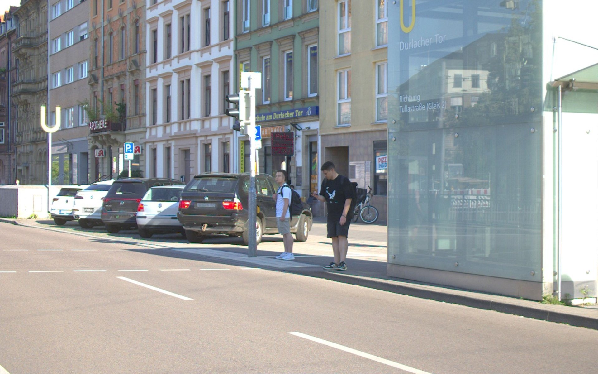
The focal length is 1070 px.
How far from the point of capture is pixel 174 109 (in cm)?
6113

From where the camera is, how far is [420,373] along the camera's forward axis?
839 centimetres

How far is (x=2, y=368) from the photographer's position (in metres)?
8.39

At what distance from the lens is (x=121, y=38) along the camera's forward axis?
7176cm

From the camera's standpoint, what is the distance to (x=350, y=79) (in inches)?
1642

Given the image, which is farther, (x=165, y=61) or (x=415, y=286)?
(x=165, y=61)

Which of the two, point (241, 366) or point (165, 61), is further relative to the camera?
point (165, 61)

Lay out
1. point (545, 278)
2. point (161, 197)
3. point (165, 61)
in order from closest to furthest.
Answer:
point (545, 278), point (161, 197), point (165, 61)

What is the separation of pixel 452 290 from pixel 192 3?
45580 mm

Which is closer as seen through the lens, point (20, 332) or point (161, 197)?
point (20, 332)

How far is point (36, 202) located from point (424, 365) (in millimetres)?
35231

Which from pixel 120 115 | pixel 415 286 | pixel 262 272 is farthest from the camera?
pixel 120 115

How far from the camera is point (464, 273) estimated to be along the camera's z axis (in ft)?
45.9

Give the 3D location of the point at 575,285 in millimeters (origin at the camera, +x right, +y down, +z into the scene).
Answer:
(3272, 1196, 12555)

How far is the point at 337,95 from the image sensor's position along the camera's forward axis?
42170 mm

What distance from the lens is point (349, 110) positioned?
4175cm

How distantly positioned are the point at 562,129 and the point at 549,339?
3.05 meters

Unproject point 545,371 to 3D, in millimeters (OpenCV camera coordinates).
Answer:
(2015, 1516, 8648)

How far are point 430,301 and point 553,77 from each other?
3.22 metres

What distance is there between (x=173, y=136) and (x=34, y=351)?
51852 mm

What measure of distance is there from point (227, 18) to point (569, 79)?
138 ft

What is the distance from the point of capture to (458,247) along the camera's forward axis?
14.1 metres

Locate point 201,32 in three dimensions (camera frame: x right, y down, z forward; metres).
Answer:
(-5.08, -7.94, 56.51)
